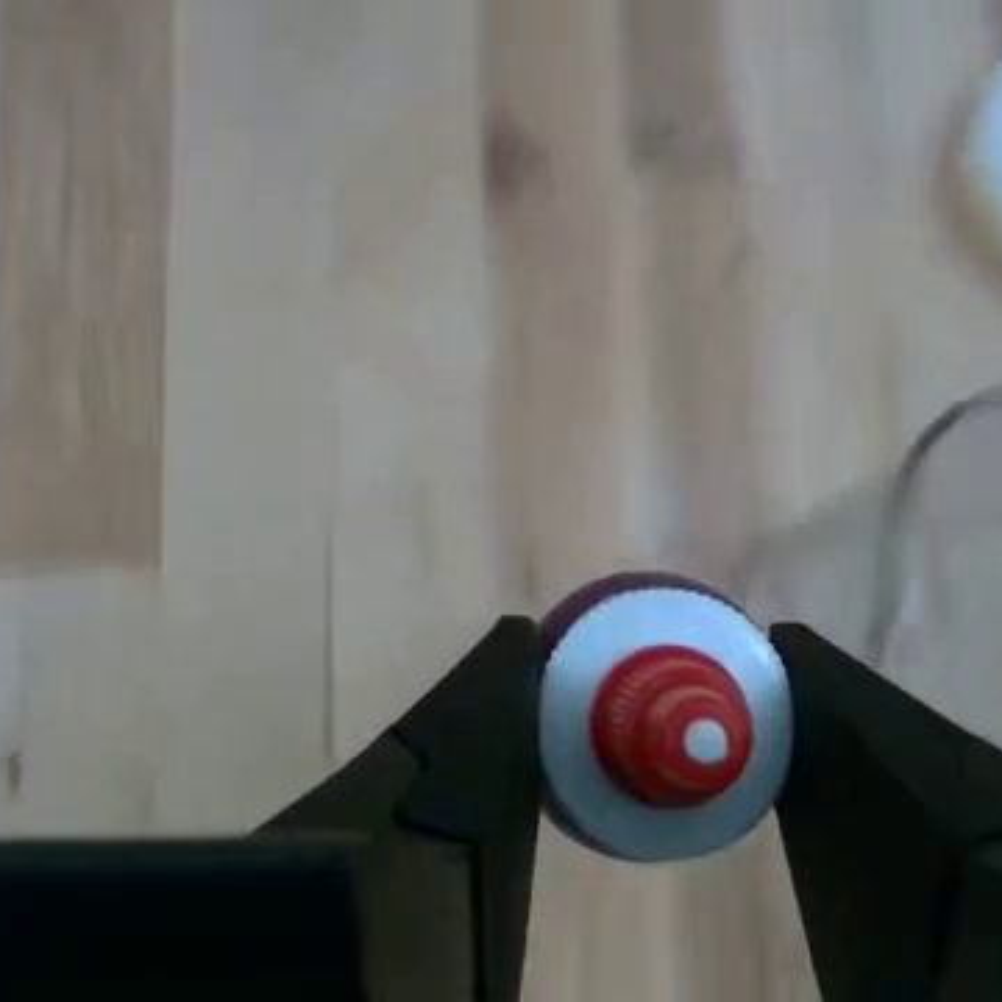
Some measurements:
open gripper how much for the red cap, in inches?
Answer:
0.6 inches.
Range to the red cap, in inches?
Answer:
3.3 inches.
